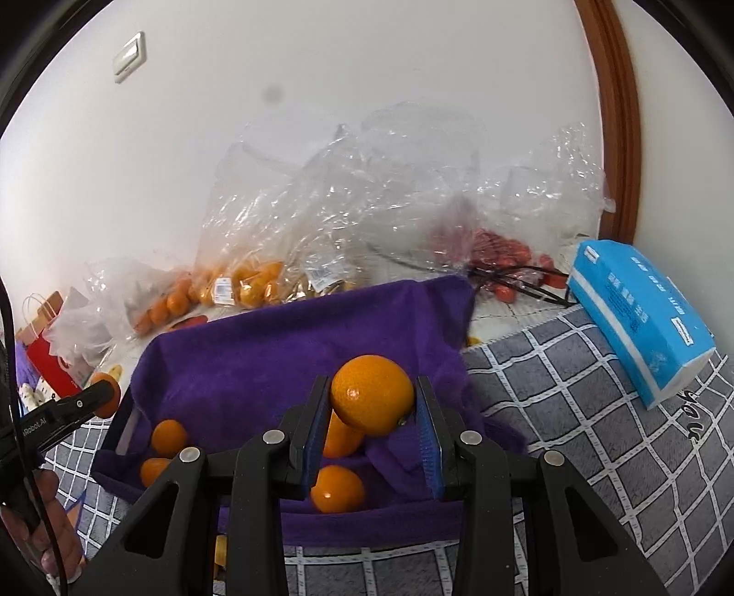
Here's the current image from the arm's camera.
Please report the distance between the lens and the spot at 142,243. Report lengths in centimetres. about 40.9 cm
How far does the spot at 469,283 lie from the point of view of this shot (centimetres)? about 27.1 cm
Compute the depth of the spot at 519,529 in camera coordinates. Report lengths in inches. about 3.9 in
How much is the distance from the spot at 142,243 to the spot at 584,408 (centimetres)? about 68.8 cm
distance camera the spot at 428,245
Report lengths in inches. about 10.9 in
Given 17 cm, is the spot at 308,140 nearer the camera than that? no
